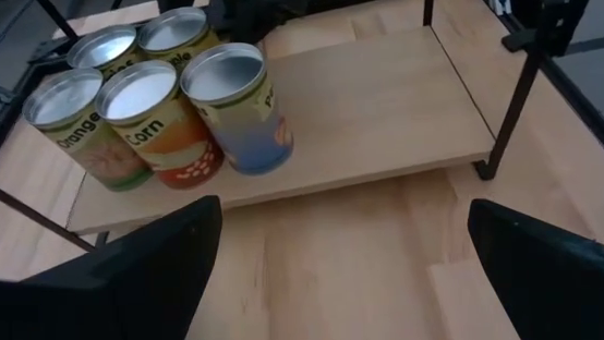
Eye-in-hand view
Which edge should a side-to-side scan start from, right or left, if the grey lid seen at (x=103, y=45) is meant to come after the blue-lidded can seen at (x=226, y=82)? Right.
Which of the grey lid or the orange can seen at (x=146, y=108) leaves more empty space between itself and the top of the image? The orange can.
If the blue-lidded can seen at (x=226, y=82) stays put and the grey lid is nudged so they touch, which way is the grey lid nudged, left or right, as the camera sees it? Right.
